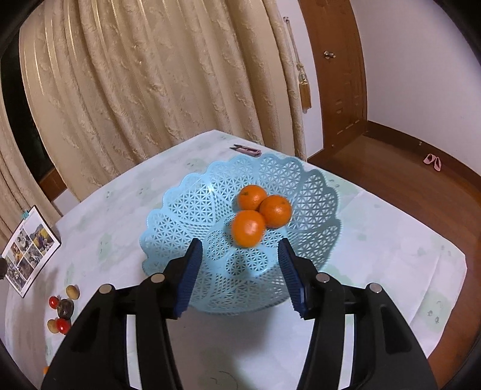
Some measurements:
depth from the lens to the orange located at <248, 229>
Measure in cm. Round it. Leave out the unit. 19
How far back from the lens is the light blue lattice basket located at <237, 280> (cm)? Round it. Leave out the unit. 18
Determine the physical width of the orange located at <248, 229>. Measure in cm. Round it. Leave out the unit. 4
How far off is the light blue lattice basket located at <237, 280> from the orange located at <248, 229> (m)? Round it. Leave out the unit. 0.06
